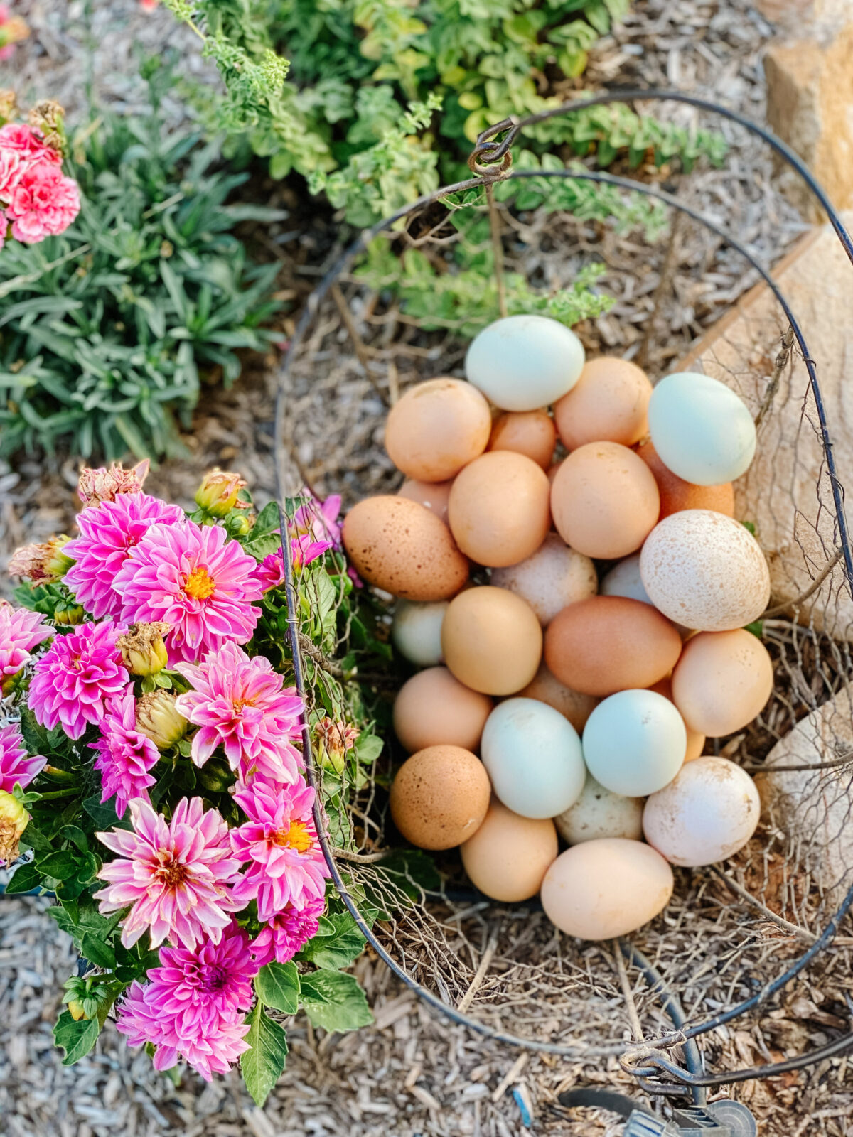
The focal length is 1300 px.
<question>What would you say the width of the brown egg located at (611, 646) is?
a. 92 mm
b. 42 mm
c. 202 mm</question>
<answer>b. 42 mm</answer>
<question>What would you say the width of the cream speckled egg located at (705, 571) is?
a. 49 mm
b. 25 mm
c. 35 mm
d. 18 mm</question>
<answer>a. 49 mm</answer>
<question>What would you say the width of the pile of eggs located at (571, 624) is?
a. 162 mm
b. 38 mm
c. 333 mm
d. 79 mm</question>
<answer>a. 162 mm</answer>
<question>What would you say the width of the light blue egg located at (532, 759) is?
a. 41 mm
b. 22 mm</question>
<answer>a. 41 mm</answer>
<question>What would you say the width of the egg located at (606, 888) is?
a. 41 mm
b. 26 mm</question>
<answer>a. 41 mm</answer>
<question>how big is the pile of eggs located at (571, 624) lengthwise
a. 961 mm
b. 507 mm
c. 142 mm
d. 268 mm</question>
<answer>d. 268 mm</answer>
